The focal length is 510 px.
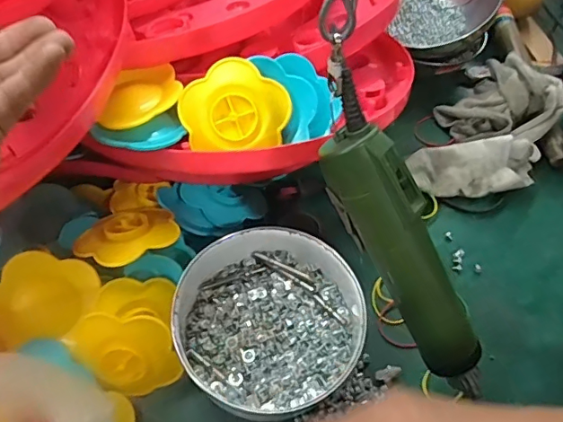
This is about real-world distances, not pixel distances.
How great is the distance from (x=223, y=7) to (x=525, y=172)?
338mm

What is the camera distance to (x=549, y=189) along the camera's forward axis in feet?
1.70

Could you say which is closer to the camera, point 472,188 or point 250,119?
point 250,119

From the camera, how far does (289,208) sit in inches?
19.32

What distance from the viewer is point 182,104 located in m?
0.37

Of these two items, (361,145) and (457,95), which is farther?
(457,95)

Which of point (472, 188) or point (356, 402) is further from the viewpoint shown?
point (472, 188)

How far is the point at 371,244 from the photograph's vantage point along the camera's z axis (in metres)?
0.33

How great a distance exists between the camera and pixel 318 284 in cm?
42.2

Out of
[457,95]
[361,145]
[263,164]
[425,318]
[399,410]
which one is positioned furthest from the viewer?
[457,95]

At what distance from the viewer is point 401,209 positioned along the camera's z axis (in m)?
0.30

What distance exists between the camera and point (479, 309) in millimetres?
443

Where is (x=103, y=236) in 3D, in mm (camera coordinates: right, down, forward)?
(-137, 20, 393)

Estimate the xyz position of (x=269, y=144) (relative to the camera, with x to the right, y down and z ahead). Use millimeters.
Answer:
(-9, -50, 375)

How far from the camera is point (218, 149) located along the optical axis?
0.37 meters

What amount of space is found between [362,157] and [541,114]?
1.012 ft

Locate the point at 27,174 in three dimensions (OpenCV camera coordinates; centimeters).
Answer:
(-16.3, -2.3, 32.8)

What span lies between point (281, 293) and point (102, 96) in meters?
0.21

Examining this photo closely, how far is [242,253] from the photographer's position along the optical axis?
0.44 metres

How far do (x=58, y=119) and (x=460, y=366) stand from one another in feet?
1.04

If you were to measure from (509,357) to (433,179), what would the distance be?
0.18 meters

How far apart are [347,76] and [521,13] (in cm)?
45.8

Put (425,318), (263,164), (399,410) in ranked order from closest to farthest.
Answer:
(399,410) → (425,318) → (263,164)
